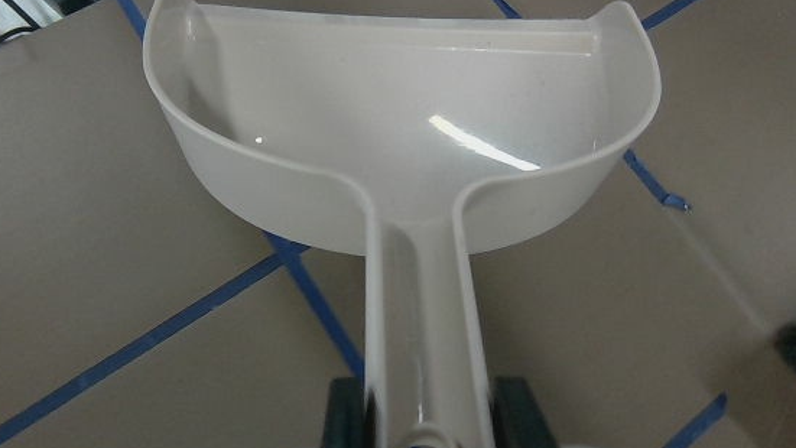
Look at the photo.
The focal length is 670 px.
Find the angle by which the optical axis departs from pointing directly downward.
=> Roughly 19°
